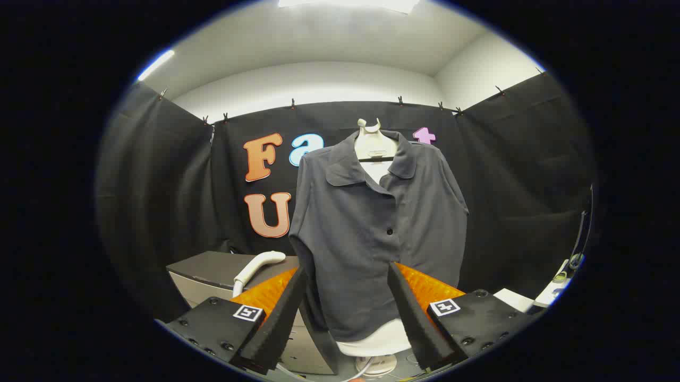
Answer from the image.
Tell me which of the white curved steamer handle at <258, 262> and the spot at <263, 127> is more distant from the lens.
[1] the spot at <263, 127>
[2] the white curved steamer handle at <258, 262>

[1] the spot at <263, 127>

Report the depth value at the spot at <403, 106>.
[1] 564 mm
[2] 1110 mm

[2] 1110 mm

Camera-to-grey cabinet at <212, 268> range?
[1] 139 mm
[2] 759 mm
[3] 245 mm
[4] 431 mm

[4] 431 mm

